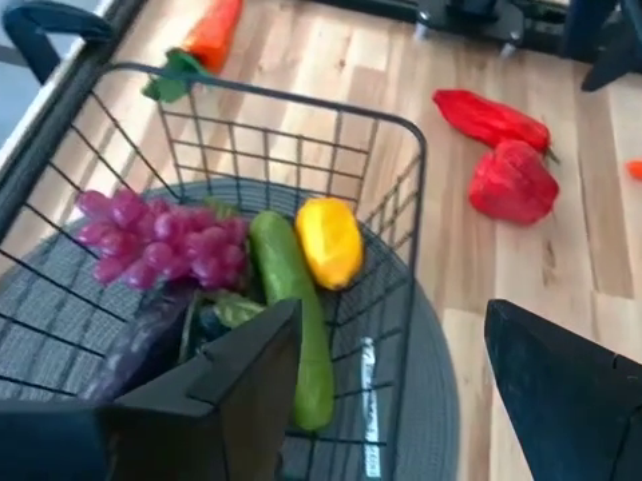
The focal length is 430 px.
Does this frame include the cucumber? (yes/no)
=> yes
